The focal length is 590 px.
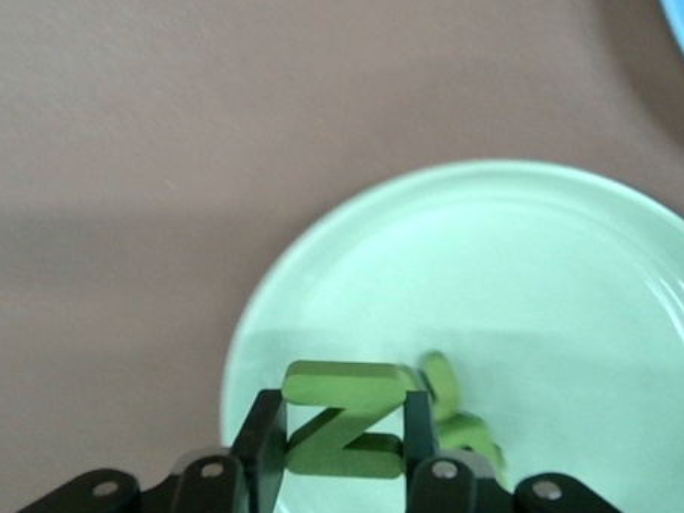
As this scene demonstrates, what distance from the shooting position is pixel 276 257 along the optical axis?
0.23 m

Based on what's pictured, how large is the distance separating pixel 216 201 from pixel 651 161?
0.17 meters

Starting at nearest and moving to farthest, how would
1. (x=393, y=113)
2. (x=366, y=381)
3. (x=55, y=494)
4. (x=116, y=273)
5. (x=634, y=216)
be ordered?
(x=55, y=494) < (x=366, y=381) < (x=634, y=216) < (x=393, y=113) < (x=116, y=273)

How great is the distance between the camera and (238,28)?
0.22 meters

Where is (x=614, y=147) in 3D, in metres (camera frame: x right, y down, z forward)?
(0.100, -0.040, 0.208)

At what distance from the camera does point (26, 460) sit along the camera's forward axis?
27.0 centimetres

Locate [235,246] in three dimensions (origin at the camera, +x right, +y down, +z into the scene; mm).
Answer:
(-42, -4, 236)

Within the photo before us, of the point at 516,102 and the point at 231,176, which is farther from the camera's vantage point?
the point at 231,176

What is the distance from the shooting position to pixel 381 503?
24.6 cm

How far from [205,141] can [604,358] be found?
17.4 centimetres

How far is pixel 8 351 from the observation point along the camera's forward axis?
260 millimetres

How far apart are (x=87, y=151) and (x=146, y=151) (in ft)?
0.08

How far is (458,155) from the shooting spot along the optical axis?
216mm

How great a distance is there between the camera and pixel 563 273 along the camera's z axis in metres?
0.21

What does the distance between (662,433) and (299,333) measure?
0.14 meters

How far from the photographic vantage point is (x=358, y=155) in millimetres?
221

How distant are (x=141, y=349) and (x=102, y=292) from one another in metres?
0.03

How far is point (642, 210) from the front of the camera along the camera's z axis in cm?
18.7

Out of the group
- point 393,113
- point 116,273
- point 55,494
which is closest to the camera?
point 55,494

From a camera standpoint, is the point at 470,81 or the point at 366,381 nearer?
the point at 366,381

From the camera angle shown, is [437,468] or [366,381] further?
[366,381]

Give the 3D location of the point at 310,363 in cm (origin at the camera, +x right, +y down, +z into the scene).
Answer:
(-0.9, 3.0, 16.7)

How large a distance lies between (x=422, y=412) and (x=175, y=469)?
5.9cm
